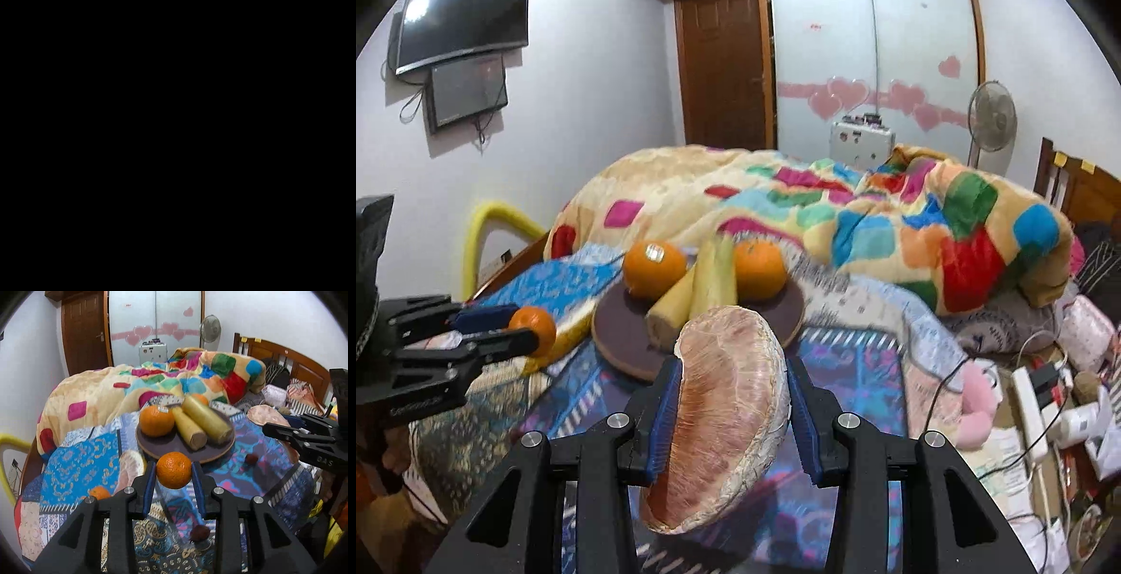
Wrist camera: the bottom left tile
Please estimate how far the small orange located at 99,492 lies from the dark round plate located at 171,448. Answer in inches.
Somewhere around 5.6 inches.
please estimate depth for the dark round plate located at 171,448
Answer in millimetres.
I'd say 235 millimetres.
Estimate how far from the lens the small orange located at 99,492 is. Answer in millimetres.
Looks like 146 millimetres.
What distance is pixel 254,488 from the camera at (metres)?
Around 0.166 metres.
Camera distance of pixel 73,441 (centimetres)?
Maybe 31.8 centimetres.
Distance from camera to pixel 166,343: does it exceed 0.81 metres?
Yes
